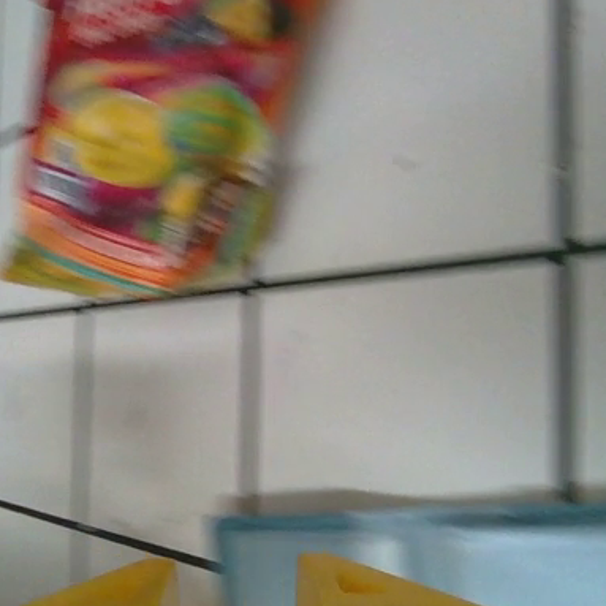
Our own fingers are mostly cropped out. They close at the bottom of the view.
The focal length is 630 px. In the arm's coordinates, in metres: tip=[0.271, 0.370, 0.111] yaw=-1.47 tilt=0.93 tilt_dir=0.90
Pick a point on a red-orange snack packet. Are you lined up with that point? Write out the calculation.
Red-orange snack packet: at (151, 125)
Where the gripper would land if lowered straight down: (491, 524)
Offset right in the picture ≈ -0.074 m
Offset up in the picture ≈ 0.119 m
Picture right, in the arm's axes = (cos(yaw), sin(yaw)) = (cos(-1.47), sin(-1.47)) = (0.101, -0.995)
Picture up, in the arm's axes = (-sin(yaw), cos(yaw)) = (0.995, 0.101)
Move = offset right · picture right + offset up · picture up = -0.074 · (0.101, -0.995) + 0.119 · (0.995, 0.101) = (0.111, 0.086) m
New position = tip + move = (0.271, 0.370) + (0.111, 0.086) = (0.382, 0.456) m
Distance to move = √(0.111² + 0.086²) = 0.140 m
Lined up (within 0.02 m)? 0.140 ≥ 0.02, so no
